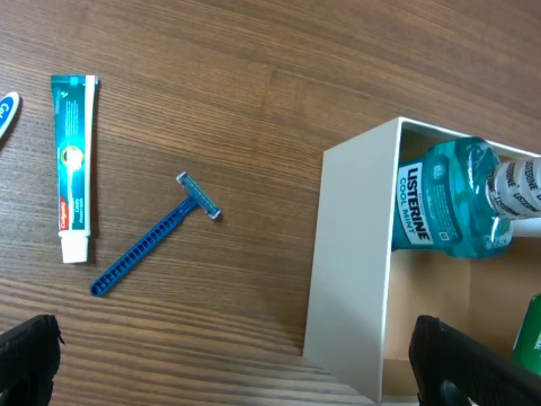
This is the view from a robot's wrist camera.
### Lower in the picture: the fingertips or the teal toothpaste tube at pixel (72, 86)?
The fingertips

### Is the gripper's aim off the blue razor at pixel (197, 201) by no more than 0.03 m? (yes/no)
No

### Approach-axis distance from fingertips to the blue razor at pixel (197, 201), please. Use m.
Around 0.190 m

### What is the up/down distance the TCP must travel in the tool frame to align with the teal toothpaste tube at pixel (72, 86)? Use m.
0.031 m up

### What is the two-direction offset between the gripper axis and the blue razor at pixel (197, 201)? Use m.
0.031 m left, 0.053 m down

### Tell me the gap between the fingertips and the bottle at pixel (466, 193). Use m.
Around 0.189 m

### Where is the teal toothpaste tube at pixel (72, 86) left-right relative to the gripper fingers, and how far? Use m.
0.125 m left

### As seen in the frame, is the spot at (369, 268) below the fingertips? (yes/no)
No

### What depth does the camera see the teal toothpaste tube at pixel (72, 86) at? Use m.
Around 0.277 m

